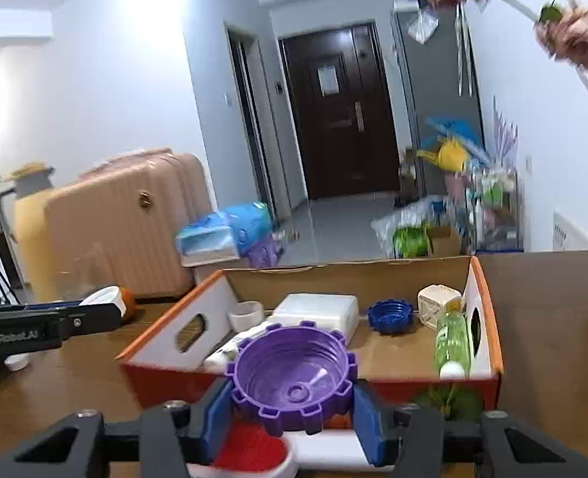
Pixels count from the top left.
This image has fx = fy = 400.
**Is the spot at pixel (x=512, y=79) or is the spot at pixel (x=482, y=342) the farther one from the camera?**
The spot at pixel (x=512, y=79)

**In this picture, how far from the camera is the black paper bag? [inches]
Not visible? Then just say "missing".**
missing

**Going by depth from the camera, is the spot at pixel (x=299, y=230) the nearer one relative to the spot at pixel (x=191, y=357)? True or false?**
False

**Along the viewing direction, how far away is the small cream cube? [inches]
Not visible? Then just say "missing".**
15.7 in

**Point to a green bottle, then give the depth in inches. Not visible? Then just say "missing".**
(x=452, y=341), 13.3 in

